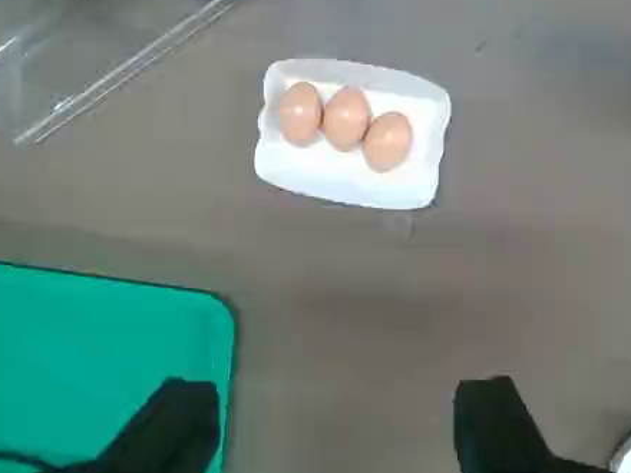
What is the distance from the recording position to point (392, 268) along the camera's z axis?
562 mm

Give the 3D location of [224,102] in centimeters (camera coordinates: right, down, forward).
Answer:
(-8.7, -13.1, 54.5)

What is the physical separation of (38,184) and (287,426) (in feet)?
1.184

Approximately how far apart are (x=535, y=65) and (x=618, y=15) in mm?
88

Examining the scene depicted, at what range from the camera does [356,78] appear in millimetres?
515

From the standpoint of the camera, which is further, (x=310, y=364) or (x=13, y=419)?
(x=13, y=419)

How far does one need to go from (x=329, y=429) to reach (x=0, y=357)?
36.3 centimetres

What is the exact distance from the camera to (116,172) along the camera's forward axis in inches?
22.66

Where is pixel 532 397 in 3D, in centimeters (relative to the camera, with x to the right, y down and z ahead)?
(23.1, 17.2, 57.5)

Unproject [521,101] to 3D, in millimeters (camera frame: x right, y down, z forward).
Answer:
(197, -130, 509)

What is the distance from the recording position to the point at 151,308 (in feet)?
1.982

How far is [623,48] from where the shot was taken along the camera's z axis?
1.593ft

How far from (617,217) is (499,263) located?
125 mm

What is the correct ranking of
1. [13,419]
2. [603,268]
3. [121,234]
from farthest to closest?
[13,419] > [121,234] > [603,268]

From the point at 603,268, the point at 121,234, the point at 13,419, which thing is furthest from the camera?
the point at 13,419

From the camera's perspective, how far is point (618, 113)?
50.0 centimetres

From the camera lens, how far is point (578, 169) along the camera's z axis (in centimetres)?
51.6

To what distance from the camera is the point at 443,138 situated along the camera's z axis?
1.726 ft

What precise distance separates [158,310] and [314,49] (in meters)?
0.312

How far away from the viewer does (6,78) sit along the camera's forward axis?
1.862 feet

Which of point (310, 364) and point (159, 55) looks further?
point (310, 364)

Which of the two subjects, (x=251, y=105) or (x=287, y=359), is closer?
(x=251, y=105)

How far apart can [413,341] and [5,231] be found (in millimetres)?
437
